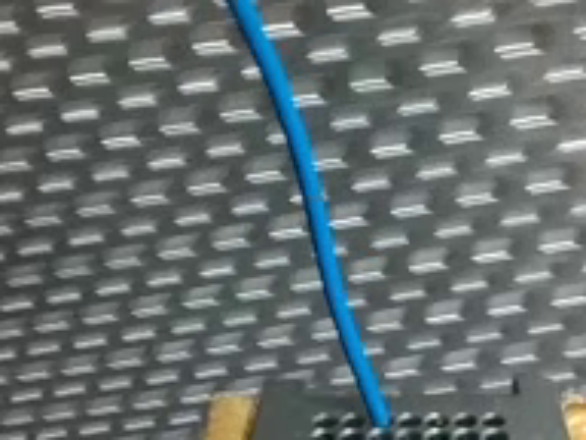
<question>If I'm looking through this camera, how far away is pixel (16, 362), in cm?</question>
<answer>35.3 cm</answer>
<question>Determine the additional camera distance of pixel (334, 362) over pixel (254, 77). [cm]</question>
<answer>4.8 cm</answer>
<question>Tell me the distance between the camera and pixel (215, 245). [cm]</question>
<answer>29.8 cm</answer>
<question>Please tell me the depth of pixel (38, 44) as seen from the camera. [cm]</question>
<answer>27.8 cm</answer>
<question>What distance separates pixel (215, 245) from pixel (172, 96), in cm?</question>
<answer>5.1 cm</answer>
<question>What is the distance between the camera and pixel (172, 96), in cm?</question>
<answer>27.4 cm</answer>
<question>What depth does the camera see pixel (392, 352) at, in cm?</question>
<answer>30.1 cm</answer>
